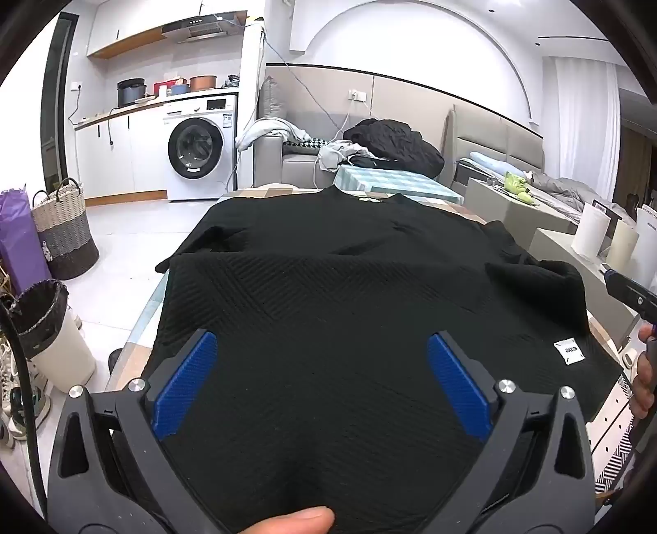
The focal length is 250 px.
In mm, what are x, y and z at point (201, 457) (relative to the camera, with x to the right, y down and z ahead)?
(-86, 146, 128)

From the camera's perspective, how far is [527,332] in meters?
0.265

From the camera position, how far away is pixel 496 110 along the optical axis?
2.267 m

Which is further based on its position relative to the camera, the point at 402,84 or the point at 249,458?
the point at 402,84

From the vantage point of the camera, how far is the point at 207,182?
1.943 m

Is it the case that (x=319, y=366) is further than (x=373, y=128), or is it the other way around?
(x=373, y=128)

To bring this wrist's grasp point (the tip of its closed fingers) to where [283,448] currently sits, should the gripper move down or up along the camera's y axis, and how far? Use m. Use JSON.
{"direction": "down", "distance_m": 0.106}

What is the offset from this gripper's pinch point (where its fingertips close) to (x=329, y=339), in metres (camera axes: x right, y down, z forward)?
(0.012, 0.048, 0.121)

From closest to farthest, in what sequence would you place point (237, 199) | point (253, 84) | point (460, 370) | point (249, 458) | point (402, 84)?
1. point (460, 370)
2. point (249, 458)
3. point (237, 199)
4. point (253, 84)
5. point (402, 84)

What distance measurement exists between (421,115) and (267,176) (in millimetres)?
1924

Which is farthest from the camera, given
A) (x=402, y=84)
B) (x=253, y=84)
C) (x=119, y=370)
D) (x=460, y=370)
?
(x=402, y=84)

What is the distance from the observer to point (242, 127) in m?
1.785

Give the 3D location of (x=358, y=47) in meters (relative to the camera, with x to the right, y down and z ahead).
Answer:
(0.422, -2.208, 1.925)

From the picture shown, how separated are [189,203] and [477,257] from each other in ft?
7.010

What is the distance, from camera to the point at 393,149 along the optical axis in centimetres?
176.0

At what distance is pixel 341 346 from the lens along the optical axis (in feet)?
0.804

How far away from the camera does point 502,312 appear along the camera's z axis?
11.94 inches

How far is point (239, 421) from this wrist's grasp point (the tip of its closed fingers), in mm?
117

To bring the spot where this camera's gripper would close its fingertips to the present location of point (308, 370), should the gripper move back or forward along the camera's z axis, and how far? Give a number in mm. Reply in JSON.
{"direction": "forward", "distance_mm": 85}

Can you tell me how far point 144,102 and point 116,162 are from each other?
664 mm

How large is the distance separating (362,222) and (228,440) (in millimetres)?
471

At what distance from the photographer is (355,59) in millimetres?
1996

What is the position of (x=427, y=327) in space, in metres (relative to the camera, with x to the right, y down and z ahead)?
(0.131, 0.081, 0.274)

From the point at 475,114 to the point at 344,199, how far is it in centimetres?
292.8

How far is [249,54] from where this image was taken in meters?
1.446

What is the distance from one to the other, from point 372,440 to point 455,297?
0.781ft
